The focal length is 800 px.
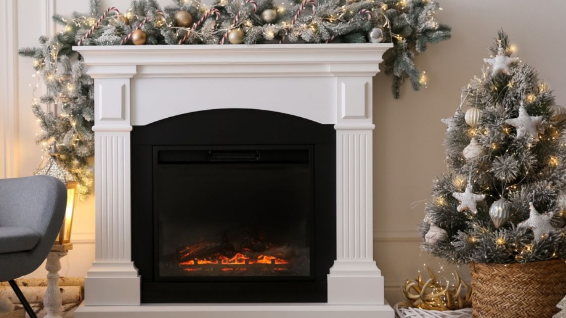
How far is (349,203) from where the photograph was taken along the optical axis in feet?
11.2

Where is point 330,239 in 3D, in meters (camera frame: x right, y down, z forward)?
(0.20, 0.34, 3.45)

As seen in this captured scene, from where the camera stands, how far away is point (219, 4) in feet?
11.2

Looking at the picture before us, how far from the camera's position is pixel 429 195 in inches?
148

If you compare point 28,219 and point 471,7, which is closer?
point 28,219

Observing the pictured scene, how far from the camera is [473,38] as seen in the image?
374 cm

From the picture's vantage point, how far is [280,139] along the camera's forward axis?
341 centimetres

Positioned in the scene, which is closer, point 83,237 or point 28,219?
point 28,219

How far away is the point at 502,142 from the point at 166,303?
151cm

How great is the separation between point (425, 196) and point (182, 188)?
1139 millimetres

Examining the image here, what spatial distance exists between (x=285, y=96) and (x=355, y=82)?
0.97ft

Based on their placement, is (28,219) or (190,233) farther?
(190,233)

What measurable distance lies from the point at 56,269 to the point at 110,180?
43 centimetres

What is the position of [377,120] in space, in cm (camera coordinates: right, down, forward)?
(43, -18, 372)

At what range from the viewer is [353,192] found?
3429mm

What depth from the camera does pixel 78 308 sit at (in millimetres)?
3257

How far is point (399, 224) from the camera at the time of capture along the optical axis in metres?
3.75

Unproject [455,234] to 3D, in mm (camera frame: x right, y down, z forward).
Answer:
(696, 305, 3320)

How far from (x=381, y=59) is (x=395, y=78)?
0.32m

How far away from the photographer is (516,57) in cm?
329

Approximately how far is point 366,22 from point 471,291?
119cm
